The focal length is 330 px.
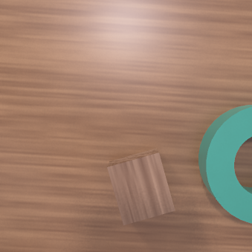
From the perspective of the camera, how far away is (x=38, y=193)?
0.608 feet

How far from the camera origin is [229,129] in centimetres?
16.2

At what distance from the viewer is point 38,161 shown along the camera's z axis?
184mm

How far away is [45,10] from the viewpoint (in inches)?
7.02

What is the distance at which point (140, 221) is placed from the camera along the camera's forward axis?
18.5 centimetres

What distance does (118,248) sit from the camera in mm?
187

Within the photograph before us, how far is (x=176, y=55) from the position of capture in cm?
17.9

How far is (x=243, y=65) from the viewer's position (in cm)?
17.8

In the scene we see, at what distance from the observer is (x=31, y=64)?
0.18 meters
